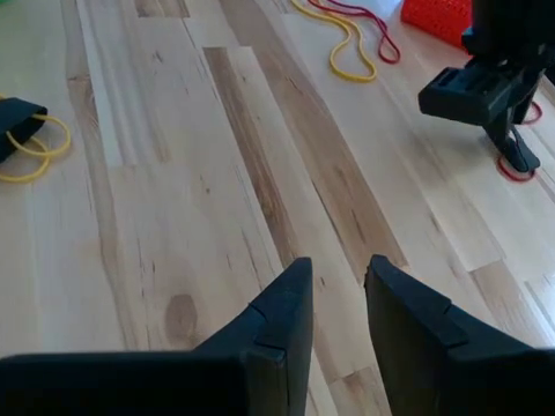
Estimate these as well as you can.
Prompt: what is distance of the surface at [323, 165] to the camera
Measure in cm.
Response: 28.5 centimetres.

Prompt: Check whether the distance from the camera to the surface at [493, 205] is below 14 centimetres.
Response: No.

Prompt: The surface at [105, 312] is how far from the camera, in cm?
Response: 20.3 centimetres.

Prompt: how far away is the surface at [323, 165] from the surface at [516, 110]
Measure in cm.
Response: 19.8 centimetres.

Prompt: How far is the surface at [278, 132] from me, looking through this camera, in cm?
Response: 29.3 centimetres.

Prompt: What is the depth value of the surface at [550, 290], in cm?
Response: 26.9 centimetres.

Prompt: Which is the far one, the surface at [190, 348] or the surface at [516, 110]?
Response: The surface at [516, 110].

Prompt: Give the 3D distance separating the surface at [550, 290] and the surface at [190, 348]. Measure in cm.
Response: 26.5 centimetres.

